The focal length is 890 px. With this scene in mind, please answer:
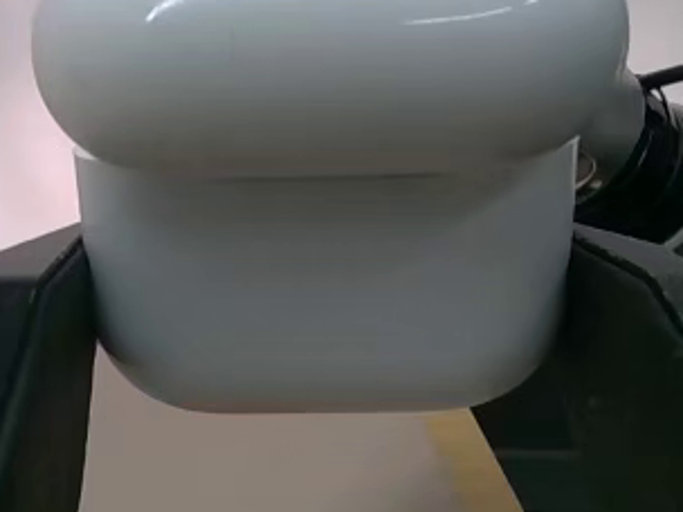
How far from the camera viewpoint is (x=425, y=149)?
7.8 cm

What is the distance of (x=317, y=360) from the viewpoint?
94mm

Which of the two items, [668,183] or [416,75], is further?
[668,183]

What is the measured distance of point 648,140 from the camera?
0.304 meters

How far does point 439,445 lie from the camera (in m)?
0.439

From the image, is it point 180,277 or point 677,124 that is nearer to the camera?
point 180,277

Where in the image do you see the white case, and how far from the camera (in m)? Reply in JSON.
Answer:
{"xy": [324, 183], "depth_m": 0.086}

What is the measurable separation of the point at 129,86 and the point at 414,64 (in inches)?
0.95

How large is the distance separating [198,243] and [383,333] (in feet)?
0.070

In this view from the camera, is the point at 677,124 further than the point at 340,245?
Yes

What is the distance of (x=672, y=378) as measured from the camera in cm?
7.4

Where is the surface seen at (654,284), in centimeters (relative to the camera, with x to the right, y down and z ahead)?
(2.8, 0.2, 8.2)

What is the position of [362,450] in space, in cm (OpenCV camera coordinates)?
(1.0, 9.6, 44.5)

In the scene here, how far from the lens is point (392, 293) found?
0.091 m

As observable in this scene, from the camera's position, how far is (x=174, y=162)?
7.9cm

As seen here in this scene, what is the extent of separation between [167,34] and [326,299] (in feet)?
0.107

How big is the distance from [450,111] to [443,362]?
0.097ft

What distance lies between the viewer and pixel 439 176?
87 mm
